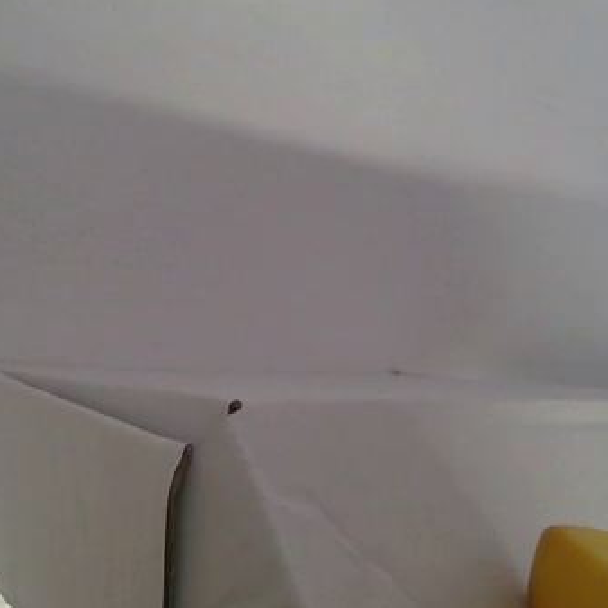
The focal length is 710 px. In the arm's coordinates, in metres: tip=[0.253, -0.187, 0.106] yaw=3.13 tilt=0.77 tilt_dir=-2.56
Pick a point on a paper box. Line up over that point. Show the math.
Paper box: pixel (330, 576)
Going straight down, the gripper lands at: (227, 560)
Error right in the image ≈ -0.001 m
Error up in the image ≈ 0.005 m, after correcting for the viewing angle (in raw pixels, the point is below the landing spot)
Image right, in the arm's axes = (cos(yaw), sin(yaw)) = (cos(3.13), sin(3.13)) = (-1.000, 0.012)
Image up, in the arm's axes = (-sin(yaw), cos(yaw)) = (-0.012, -1.000)
Move = error right · image right + error up · image up = -0.001 · (-1.000, 0.012) + 0.005 · (-0.012, -1.000) = (0.001, -0.005) m
Goal = tip + move = (0.253, -0.187) + (0.001, -0.005) = (0.254, -0.192) m
Length of the move = √(0.001² + (-0.005)²) = 0.005 m
Lined up already (within 0.02 m)? 0.005 < 0.02, so yes
